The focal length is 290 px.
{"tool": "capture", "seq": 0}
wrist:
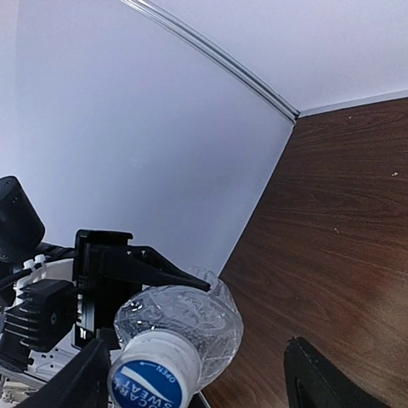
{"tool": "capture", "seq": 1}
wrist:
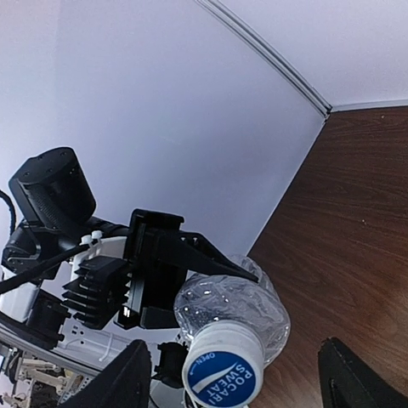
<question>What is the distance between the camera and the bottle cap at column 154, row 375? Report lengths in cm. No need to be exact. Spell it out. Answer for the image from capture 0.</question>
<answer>seven centimetres</answer>
